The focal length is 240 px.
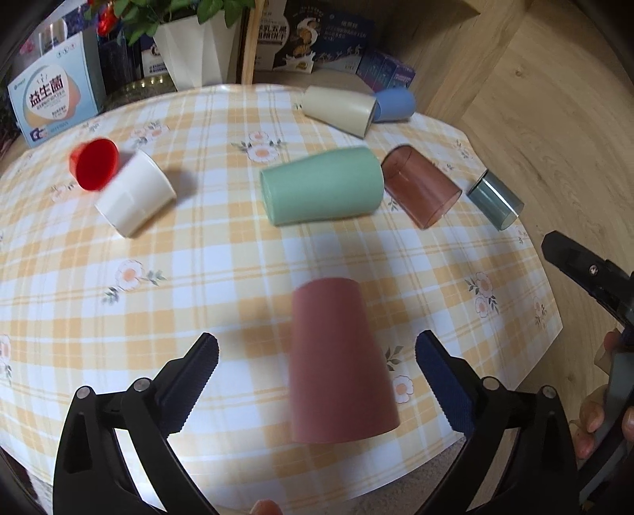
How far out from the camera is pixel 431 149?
1.303 feet

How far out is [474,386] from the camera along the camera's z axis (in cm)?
6.3

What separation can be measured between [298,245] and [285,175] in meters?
0.07

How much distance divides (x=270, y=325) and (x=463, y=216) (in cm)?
32.1

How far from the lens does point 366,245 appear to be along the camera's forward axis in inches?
9.70

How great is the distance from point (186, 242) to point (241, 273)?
0.205ft

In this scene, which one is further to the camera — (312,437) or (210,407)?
(210,407)

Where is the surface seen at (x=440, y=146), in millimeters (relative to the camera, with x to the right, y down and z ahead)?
(262, -244, 419)

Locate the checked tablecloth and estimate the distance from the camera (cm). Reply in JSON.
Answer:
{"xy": [197, 277], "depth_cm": 19.1}

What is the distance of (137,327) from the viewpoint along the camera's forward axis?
15.8 centimetres

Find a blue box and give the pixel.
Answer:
[54, 101]

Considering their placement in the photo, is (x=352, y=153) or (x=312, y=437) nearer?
(x=312, y=437)

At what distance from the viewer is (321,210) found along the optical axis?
21.3cm

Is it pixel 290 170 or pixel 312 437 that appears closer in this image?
pixel 312 437

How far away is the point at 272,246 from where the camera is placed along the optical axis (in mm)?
221

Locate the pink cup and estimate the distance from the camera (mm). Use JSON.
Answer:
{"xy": [337, 364], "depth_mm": 128}

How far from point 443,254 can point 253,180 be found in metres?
0.24

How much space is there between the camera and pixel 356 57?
527 millimetres

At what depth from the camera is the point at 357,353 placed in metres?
0.13

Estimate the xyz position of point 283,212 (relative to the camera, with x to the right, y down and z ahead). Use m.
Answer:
(-0.026, -0.043, 0.201)
